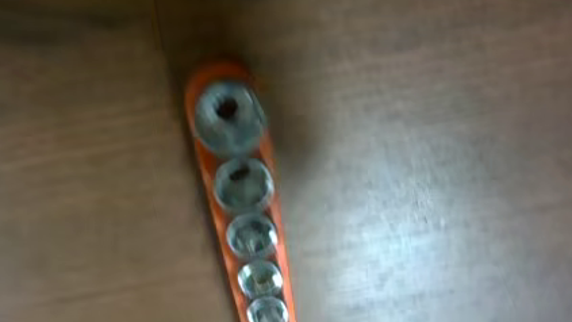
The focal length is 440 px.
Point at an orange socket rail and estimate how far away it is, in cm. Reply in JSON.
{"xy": [227, 121], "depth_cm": 9.5}
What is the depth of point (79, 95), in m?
0.108
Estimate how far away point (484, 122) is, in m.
0.120
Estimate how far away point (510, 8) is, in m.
0.107
